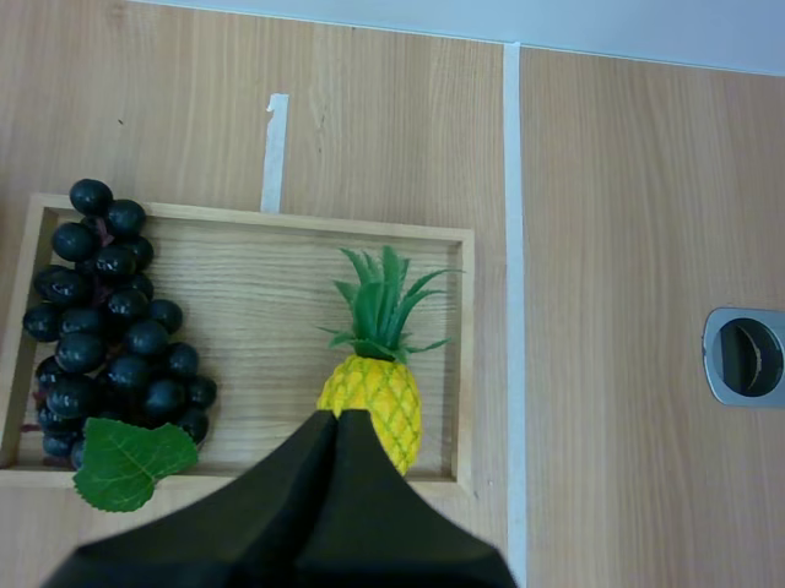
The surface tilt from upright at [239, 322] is 90 deg.
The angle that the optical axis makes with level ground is 79 deg.
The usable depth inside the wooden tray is 1.6 centimetres.
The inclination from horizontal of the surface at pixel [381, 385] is 25 deg.
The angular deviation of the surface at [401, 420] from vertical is 59 deg.
